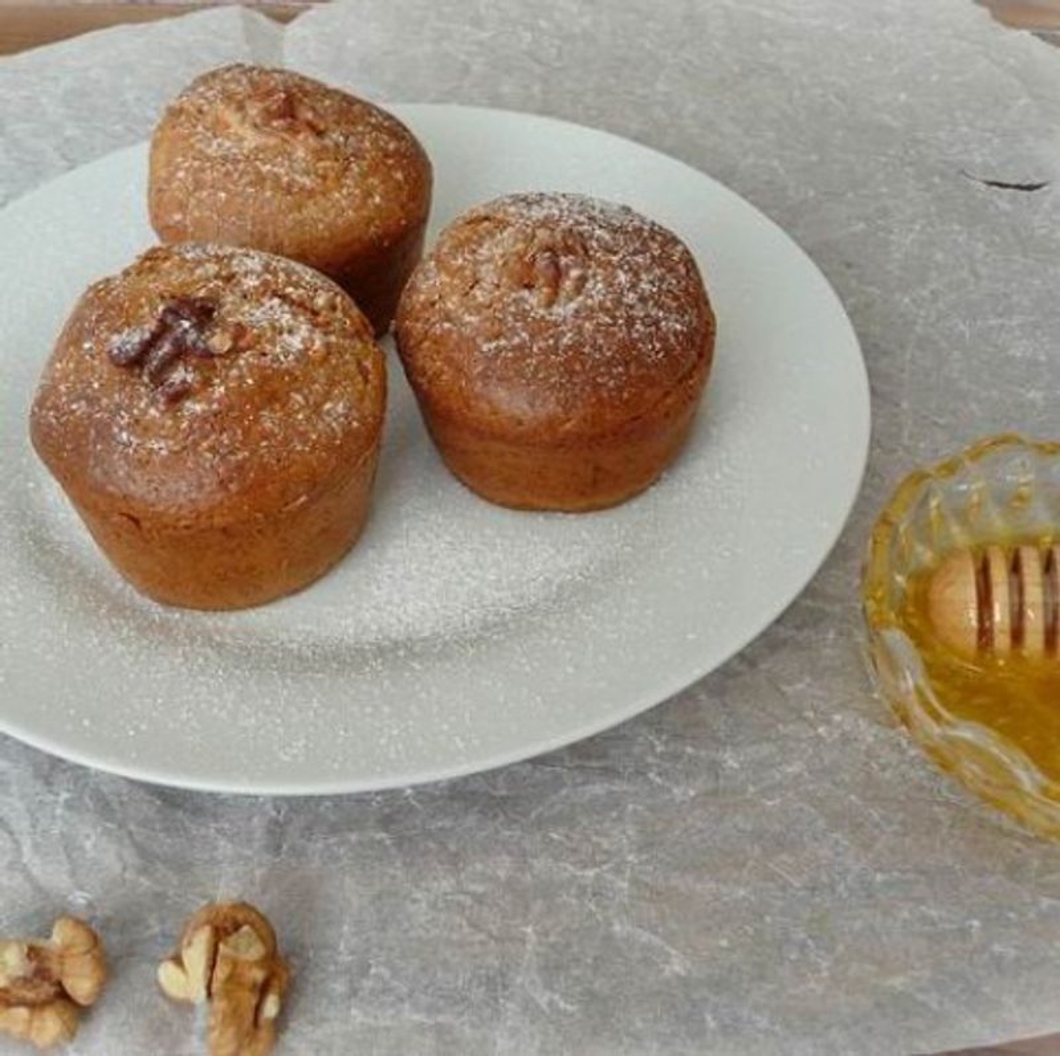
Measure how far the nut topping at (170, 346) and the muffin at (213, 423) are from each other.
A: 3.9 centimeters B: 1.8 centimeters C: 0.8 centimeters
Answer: B
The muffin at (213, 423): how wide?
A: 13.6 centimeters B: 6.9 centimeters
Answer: B
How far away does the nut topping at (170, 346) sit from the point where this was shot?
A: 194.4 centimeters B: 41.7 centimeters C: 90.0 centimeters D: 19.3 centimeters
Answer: B
